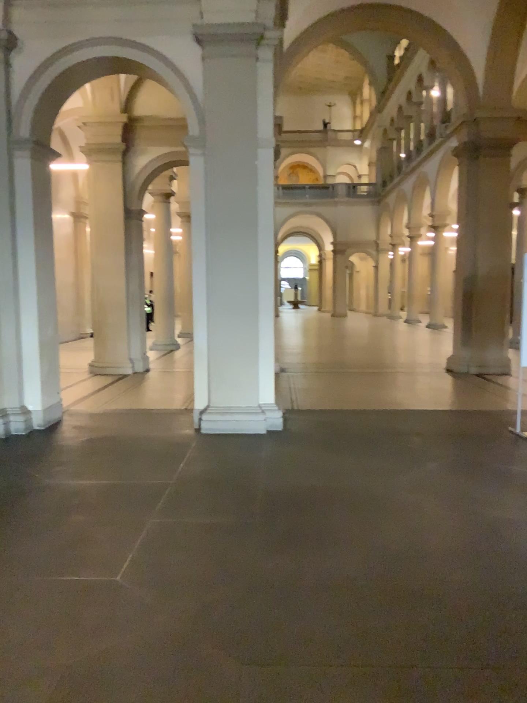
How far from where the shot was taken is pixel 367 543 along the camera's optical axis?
3.51 metres

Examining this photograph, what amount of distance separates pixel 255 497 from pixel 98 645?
1923 millimetres

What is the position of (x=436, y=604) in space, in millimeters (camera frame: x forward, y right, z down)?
(2842, 852, 1274)

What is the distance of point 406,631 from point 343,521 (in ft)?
4.04

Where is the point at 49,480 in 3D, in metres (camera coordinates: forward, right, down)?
(4.65, -1.71, 1.10)

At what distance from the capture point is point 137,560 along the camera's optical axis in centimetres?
331

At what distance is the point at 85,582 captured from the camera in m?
3.06

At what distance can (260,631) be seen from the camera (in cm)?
262

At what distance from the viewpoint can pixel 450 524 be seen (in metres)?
3.79

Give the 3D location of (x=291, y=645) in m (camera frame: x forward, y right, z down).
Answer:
(2.52, 0.12, 1.31)

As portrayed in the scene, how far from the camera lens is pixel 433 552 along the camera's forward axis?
3393mm

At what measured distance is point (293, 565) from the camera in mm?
3232

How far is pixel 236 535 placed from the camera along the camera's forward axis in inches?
143

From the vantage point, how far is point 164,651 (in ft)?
8.14
